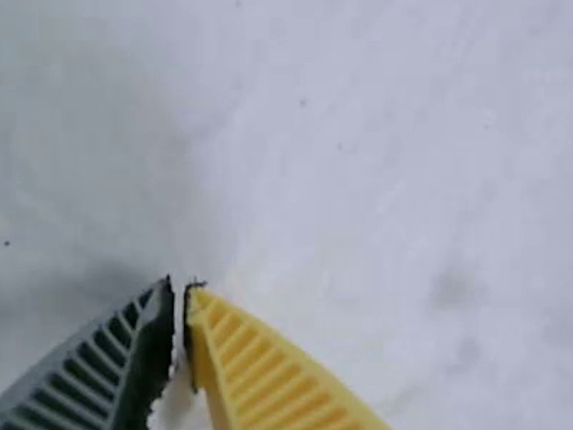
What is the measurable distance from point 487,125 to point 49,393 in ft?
0.345

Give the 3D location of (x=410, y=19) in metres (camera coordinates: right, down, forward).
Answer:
(0.027, -0.042, 0.143)

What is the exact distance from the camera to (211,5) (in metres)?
0.135

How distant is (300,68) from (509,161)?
0.165 feet

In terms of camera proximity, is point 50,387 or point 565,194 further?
point 565,194

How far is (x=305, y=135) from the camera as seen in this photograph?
139 mm

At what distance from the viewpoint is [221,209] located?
13.5 centimetres

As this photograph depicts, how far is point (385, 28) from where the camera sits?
0.142 meters

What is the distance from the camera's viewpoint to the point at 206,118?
0.135m

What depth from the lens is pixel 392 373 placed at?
0.142m

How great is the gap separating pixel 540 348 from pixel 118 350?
0.306 ft

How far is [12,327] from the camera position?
0.418ft

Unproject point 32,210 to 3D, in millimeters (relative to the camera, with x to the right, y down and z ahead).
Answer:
(-52, -1, 128)

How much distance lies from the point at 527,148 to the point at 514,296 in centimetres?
3.3

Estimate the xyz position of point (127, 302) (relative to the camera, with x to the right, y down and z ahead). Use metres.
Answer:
(-0.029, 0.016, 0.117)

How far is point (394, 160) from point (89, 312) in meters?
0.072

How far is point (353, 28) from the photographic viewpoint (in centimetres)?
14.1

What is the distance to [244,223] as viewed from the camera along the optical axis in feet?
0.447

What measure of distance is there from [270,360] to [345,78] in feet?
0.210

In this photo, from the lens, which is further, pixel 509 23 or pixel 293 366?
pixel 509 23

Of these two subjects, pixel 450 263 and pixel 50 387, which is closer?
pixel 50 387
